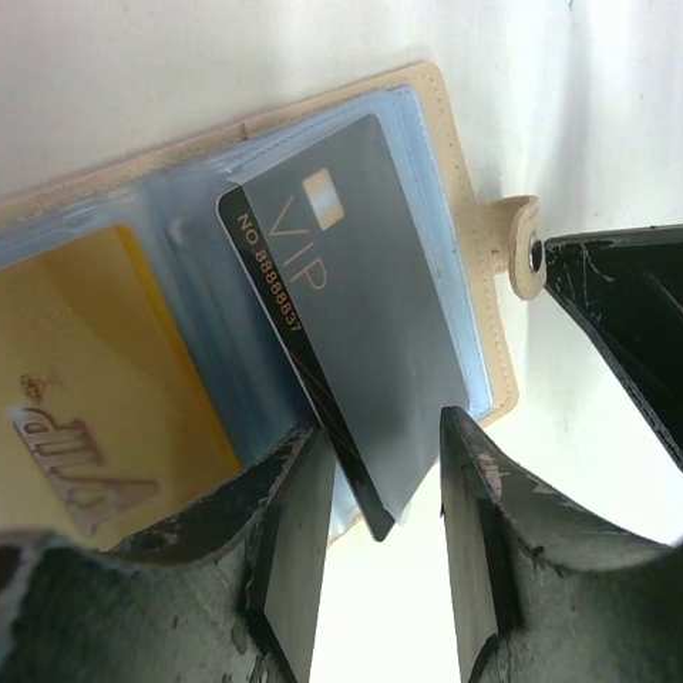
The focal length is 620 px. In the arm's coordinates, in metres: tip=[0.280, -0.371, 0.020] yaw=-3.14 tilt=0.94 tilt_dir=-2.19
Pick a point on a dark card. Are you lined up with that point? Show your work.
Dark card: at (362, 305)
Where the gripper would land if it went straight down: (380, 419)
Error right in the picture ≈ -0.004 m
Error up in the picture ≈ 0.028 m
Picture right, in the arm's axes = (cos(yaw), sin(yaw)) = (cos(-3.14), sin(-3.14)) = (-1.000, -0.002)
Picture up, in the arm's axes = (-sin(yaw), cos(yaw)) = (0.002, -1.000)
Move = error right × picture right + error up × picture up = -0.004 × (-1.000, -0.002) + 0.028 × (0.002, -1.000) = (0.004, -0.028) m
New position = tip + move = (0.280, -0.371) + (0.004, -0.028) = (0.284, -0.399) m
Length of the move = √(0.004² + (-0.028)²) = 0.028 m
Lined up (within 0.02 m)? 0.028 ≥ 0.02, so no
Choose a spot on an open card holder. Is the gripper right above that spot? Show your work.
Open card holder: at (460, 171)
Where the gripper would land if it went straight down: (380, 419)
Error right in the picture ≈ 0.036 m
Error up in the picture ≈ 0.061 m
Picture right, in the arm's axes = (cos(yaw), sin(yaw)) = (cos(-3.14), sin(-3.14)) = (-1.000, -0.002)
Picture up, in the arm's axes = (-sin(yaw), cos(yaw)) = (0.002, -1.000)
Move = error right × picture right + error up × picture up = 0.036 × (-1.000, -0.002) + 0.061 × (0.002, -1.000) = (-0.036, -0.061) m
New position = tip + move = (0.280, -0.371) + (-0.036, -0.061) = (0.244, -0.432) m
Length of the move = √((-0.036)² + (-0.061)²) = 0.071 m
Lined up (within 0.02 m)? 0.071 ≥ 0.02, so no
